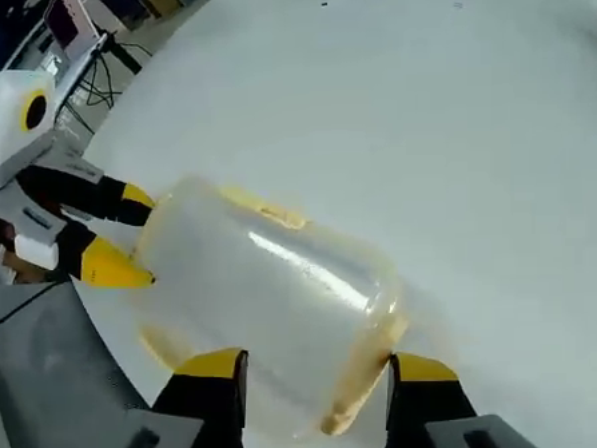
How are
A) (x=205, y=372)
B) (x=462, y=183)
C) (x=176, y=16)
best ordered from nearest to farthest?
(x=205, y=372)
(x=462, y=183)
(x=176, y=16)

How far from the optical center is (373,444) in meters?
0.143

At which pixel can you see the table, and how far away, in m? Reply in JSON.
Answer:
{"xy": [457, 75], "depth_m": 0.213}

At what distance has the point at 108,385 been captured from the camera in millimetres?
246

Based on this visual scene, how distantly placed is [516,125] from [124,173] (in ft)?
1.644

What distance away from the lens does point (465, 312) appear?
0.154m

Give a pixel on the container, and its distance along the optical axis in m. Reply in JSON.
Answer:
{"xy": [270, 296], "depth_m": 0.209}

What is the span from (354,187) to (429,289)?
9.6cm

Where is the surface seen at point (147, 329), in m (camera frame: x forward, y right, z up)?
(0.251, -0.159, -0.111)

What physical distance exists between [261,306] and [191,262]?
0.289 feet

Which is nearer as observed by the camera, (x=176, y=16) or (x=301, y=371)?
(x=301, y=371)

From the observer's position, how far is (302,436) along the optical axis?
0.163 m

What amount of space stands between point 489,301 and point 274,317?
15.3 cm

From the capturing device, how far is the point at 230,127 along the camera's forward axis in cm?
30.3

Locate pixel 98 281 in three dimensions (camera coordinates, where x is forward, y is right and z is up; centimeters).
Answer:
(13.0, -11.6, -3.4)

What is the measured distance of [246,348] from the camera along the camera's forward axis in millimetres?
202

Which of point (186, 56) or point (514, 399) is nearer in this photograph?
point (514, 399)

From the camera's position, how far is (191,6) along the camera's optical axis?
3.009 metres

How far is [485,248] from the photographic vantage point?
16.1 cm
